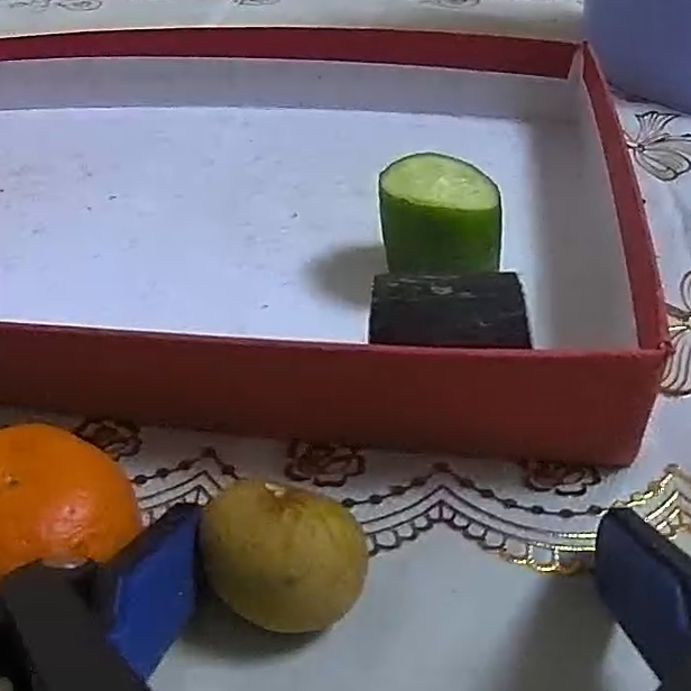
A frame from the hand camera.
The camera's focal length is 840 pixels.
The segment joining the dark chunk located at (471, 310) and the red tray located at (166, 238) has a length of 12 centimeters.
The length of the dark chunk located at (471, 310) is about 3 centimeters.
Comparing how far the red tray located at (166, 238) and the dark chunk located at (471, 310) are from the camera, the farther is the red tray.
